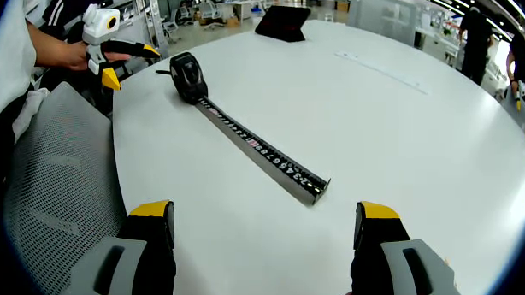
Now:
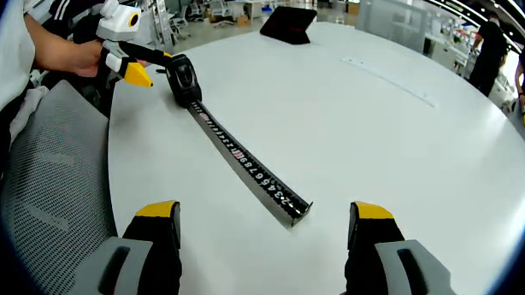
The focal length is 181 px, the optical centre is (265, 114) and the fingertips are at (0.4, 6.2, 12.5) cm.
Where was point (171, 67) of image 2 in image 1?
[176, 65]
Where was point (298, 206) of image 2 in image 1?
[316, 185]
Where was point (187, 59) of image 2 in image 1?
[192, 57]
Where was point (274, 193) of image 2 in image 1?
[292, 175]
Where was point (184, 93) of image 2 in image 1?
[190, 90]
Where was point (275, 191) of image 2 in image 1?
[293, 173]
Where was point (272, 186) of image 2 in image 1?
[290, 169]
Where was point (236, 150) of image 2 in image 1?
[250, 140]
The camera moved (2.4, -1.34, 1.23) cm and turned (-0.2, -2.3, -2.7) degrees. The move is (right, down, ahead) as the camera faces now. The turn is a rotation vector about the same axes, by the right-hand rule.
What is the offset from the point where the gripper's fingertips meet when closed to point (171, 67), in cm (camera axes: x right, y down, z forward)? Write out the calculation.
Same point in image 1: (176, 65)
Lens distortion: too large to triangulate
Estimated depth ≈ 27.8 cm
Right of the camera ≈ -16.3 cm
Down from the camera ≈ -8.3 cm
Offset = (right, down, depth) − fingertips = (-16.3, -8.3, 27.8) − (0.4, 6.2, 12.5) = (-16.7, -14.5, 15.3) cm
Would closing now pinch that exact spot? no
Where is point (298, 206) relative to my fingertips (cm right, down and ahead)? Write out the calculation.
Same point in image 1: (316, 185)
Lens distortion: too large to triangulate
Estimated depth ≈ 15.1 cm
Right of the camera ≈ 3.1 cm
Down from the camera ≈ 8.5 cm
Offset = (right, down, depth) − fingertips = (3.1, 8.5, 15.1) − (0.4, 6.2, 12.5) = (2.7, 2.3, 2.6) cm
Would closing now pinch that exact spot? no
